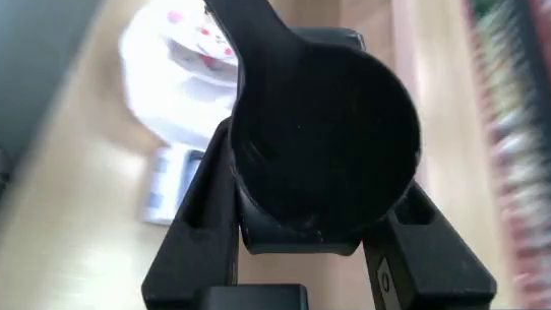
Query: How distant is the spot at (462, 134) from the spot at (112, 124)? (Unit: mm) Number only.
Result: 460
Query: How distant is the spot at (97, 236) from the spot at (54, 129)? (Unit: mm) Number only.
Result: 125
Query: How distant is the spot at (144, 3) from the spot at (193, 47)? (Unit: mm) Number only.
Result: 104
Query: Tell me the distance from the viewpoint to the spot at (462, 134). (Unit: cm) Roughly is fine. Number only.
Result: 47
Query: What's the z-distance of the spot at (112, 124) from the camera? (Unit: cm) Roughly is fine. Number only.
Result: 39
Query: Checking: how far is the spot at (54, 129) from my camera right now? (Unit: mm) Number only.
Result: 348
